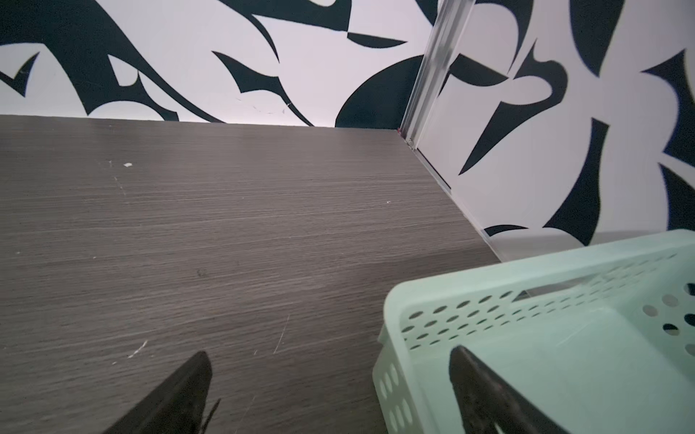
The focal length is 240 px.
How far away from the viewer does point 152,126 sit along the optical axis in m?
0.348

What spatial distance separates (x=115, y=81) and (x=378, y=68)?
39.0cm

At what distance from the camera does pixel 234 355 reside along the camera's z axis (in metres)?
0.165

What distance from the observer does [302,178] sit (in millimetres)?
318

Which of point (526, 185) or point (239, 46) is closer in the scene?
point (526, 185)

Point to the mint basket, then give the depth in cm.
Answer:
(527, 286), 15.2 cm

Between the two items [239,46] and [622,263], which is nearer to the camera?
[622,263]

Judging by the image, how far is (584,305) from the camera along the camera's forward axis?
0.726 ft

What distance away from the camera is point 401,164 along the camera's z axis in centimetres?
37.5

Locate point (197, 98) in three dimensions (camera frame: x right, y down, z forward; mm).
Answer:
(-212, -173, 376)

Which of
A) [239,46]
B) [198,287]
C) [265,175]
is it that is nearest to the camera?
[198,287]

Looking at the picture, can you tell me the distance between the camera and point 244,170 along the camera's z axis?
309 millimetres

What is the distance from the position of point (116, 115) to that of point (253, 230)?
1.033 feet

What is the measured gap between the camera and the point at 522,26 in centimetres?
30.3

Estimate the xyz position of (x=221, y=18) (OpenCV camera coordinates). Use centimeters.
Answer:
(-14.9, -25.0, 32.4)

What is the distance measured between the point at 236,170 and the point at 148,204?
9.7 cm

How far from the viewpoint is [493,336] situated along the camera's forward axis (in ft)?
0.650
